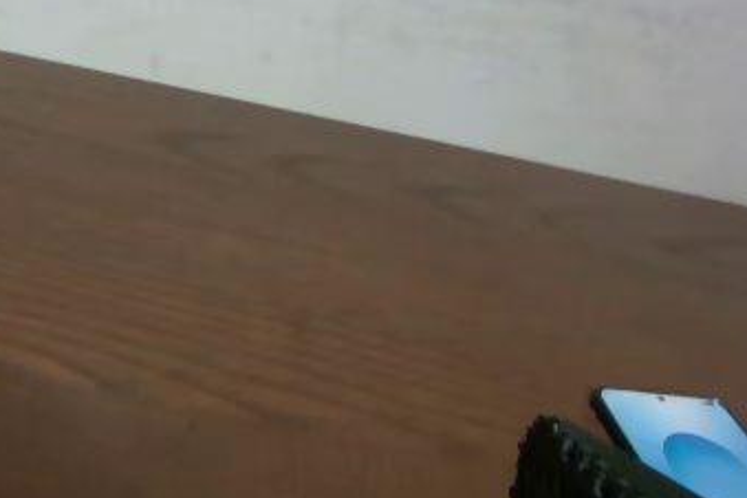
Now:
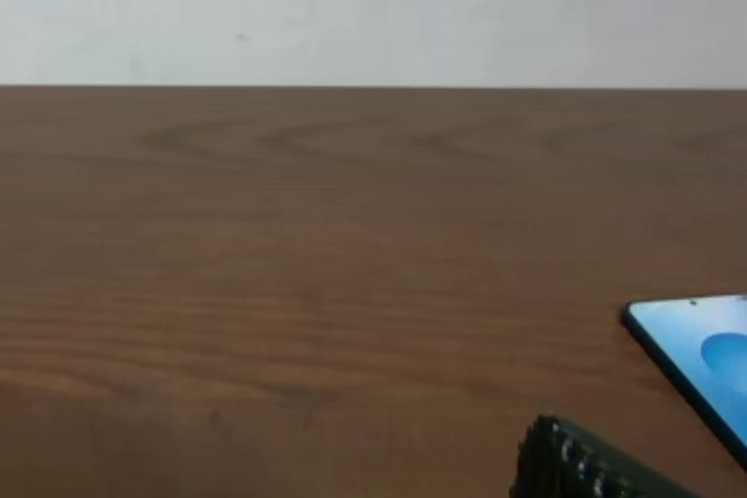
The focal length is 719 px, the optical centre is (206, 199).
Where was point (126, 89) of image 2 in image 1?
[142, 83]
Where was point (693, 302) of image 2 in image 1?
[661, 398]
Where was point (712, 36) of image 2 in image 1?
[708, 146]
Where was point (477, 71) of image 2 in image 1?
[482, 135]
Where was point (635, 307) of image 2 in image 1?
[607, 392]
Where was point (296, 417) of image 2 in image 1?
[272, 441]
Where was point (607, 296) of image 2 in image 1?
[579, 377]
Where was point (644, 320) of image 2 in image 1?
[613, 406]
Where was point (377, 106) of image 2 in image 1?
[383, 150]
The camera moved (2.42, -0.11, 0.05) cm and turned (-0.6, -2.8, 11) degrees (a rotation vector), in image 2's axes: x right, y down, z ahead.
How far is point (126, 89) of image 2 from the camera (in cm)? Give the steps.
In image 1: (142, 83)
Lens distortion: small
With the camera's turn undone = (142, 83) rotated by (0.6, 2.8, -11) degrees = (155, 87)
Disparity in x = 155 − 126 = 29 px
Pixels from centre = 155 − 206 = -51 px
Depth = (focal length × move right − pixels from centre × move ahead) ÷ disparity = (719 × 2.42 − (-51) × 0.05) ÷ 29 = (1739.98 − (-2.55)) ÷ 29 = 1742.53 ÷ 29 = 60.1 cm
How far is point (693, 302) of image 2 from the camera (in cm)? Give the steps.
In image 1: (661, 398)
Lens distortion: small
With the camera's turn undone = (661, 398) rotated by (0.6, 2.8, -11) degrees = (741, 300)
Disparity in x = 741 − 693 = 48 px
Pixels from centre = 741 − 206 = 535 px
Depth = (focal length × move right − pixels from centre × move ahead) ÷ disparity = (719 × 2.42 − 535 × 0.05) ÷ 48 = (1739.98 − 26.75) ÷ 48 = 1713.23 ÷ 48 = 35.7 cm
